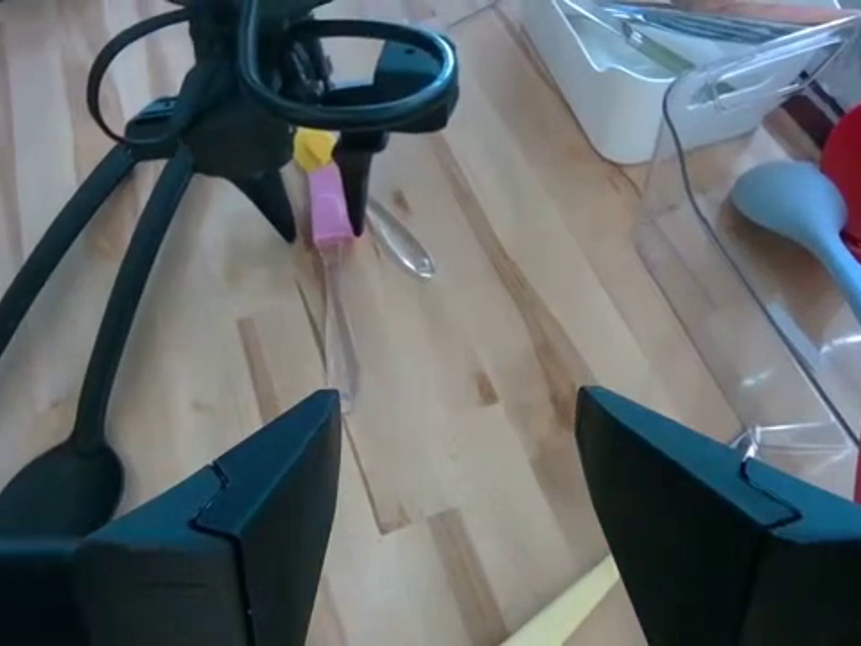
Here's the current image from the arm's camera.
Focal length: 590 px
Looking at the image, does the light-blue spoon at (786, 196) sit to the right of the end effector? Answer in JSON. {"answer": true}
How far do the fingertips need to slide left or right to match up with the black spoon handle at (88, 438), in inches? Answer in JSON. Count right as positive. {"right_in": -7.7}
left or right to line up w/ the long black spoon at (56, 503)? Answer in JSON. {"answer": "left"}
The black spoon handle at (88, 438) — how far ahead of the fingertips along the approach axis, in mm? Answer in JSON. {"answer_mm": 188}
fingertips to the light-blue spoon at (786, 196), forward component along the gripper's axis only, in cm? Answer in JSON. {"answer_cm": 23.1}
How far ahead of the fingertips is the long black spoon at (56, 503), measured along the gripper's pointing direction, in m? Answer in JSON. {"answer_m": 0.155}
